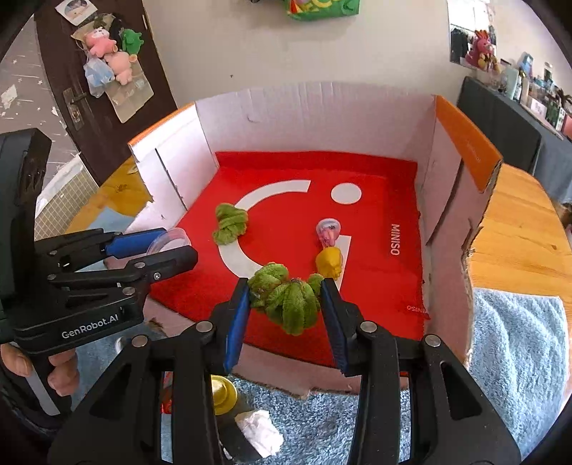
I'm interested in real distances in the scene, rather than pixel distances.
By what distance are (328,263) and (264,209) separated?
0.10 m

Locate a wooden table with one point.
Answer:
(518, 243)

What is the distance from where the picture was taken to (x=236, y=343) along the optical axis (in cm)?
7.7

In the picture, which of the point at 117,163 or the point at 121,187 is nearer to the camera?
the point at 121,187

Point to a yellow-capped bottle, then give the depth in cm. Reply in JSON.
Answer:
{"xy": [222, 392], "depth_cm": 11.2}

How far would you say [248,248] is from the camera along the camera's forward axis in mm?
199

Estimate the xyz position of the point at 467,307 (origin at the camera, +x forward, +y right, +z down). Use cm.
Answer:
(8.1, 9.7, 4.2)

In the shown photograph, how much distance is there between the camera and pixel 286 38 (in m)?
0.83

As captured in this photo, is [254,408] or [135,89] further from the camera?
[135,89]

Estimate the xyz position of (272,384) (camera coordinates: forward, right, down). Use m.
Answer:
(0.080, -0.005, 0.069)

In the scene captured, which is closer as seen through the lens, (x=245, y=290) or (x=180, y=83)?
(x=245, y=290)

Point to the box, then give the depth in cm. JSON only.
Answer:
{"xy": [465, 154], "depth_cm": 9.7}

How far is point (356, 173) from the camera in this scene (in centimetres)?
23.9

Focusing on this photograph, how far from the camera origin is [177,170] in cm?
23.3

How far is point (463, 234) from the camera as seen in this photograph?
105 millimetres

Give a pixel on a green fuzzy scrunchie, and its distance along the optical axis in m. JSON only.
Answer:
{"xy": [288, 302], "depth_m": 0.098}

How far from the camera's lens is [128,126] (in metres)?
1.01

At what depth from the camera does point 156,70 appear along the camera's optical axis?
103.6 centimetres

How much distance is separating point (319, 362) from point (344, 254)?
0.09 m

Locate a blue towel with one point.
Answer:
(518, 343)

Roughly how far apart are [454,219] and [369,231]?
0.265 feet

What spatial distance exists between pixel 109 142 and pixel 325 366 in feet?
4.68
